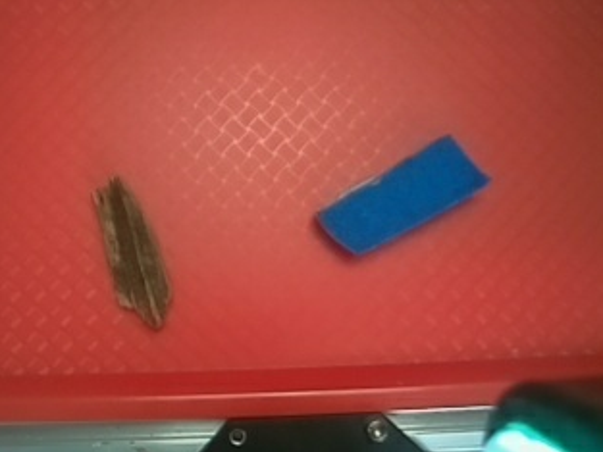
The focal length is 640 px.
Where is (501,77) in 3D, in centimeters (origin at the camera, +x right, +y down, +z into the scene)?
(9.3, -6.9, 30.3)

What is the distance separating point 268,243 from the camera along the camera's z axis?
28.5 centimetres

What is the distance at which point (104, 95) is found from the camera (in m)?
0.286

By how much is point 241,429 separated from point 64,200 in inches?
5.03

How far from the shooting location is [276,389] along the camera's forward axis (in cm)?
26.4

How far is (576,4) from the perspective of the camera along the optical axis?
1.017 ft

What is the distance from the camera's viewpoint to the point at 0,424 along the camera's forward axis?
0.848 feet

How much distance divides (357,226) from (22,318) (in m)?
0.153

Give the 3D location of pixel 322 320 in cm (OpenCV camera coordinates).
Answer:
(1.0, 4.2, 28.3)

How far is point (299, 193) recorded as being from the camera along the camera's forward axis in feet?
0.946

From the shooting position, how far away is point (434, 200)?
280mm

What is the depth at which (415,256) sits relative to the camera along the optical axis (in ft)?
0.950

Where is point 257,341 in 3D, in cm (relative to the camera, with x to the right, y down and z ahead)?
(-1.9, 5.1, 27.9)

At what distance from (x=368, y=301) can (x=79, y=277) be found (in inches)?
5.08

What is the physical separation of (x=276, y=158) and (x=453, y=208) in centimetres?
8.4

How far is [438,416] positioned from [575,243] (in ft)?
0.333

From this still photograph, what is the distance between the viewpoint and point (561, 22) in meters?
0.308

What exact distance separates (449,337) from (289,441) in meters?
0.087
